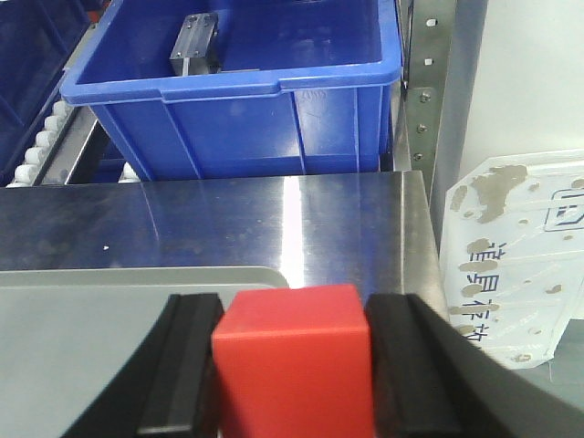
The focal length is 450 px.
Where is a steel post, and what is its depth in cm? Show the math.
Location: (423, 81)
Opposite edges: (405, 97), (442, 101)
Size in the image = sqrt((442 - 405)**2 + (101 - 97)**2) = 37 px
Real size ~ 5.2 cm
Distance = focal length * real size / size in the image = 450 * 5.2 / 37 = 63.2 cm
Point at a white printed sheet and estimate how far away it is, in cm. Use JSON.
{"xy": [515, 255], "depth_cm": 91.3}
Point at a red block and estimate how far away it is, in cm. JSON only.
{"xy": [293, 359], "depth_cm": 9.8}
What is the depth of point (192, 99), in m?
0.465
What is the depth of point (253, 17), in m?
0.863
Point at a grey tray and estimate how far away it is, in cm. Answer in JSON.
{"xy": [109, 318], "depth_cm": 42.8}
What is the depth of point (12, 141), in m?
0.708
